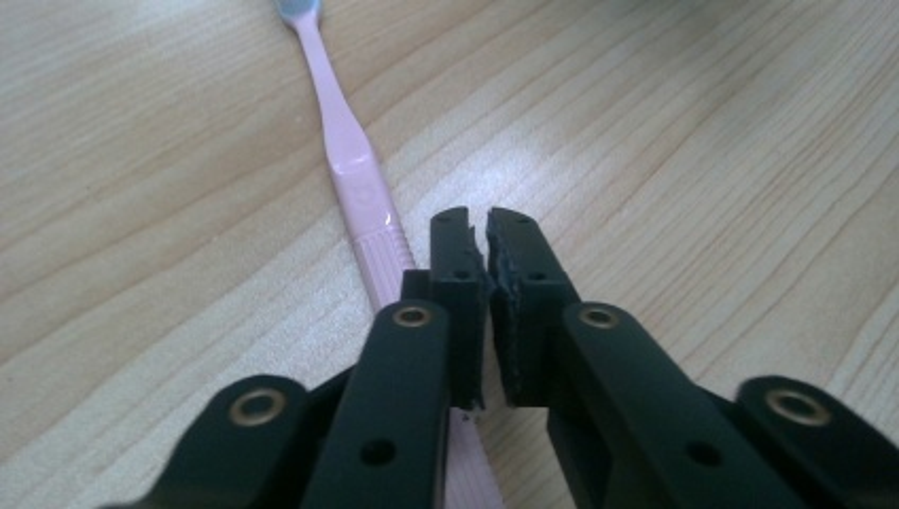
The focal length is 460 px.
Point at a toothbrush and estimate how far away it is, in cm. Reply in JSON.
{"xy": [363, 194], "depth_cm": 11.8}
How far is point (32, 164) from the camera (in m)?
0.115
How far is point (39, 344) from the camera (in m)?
0.101
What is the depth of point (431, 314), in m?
0.073
